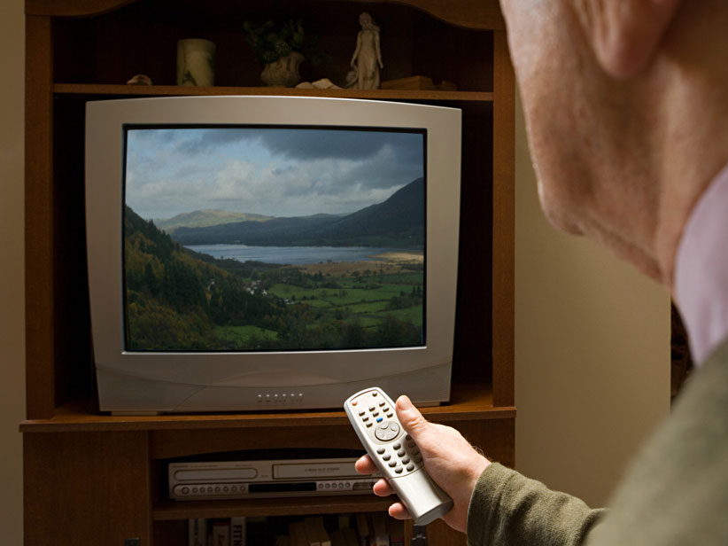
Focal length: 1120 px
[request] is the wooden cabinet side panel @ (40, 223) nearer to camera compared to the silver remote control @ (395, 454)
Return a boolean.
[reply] False
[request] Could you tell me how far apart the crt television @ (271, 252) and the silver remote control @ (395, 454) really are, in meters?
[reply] 0.645 meters
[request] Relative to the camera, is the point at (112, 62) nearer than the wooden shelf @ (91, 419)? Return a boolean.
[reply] False
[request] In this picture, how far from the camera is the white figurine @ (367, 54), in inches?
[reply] 83.3 inches
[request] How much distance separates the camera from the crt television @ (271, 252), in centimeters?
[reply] 203.4 centimeters
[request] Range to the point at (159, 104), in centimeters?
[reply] 196.2 centimeters
